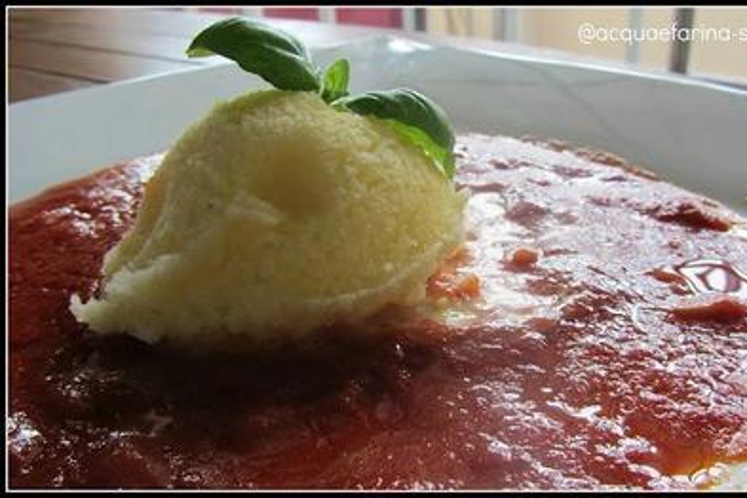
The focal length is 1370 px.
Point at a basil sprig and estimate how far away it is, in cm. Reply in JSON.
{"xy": [327, 84], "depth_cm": 25.0}
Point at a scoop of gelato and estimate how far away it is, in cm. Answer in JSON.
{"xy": [276, 225], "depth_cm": 22.9}
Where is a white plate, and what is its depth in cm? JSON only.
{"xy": [548, 107], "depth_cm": 33.6}
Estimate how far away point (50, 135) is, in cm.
32.2
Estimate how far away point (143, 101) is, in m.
0.34
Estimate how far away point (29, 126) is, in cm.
32.3
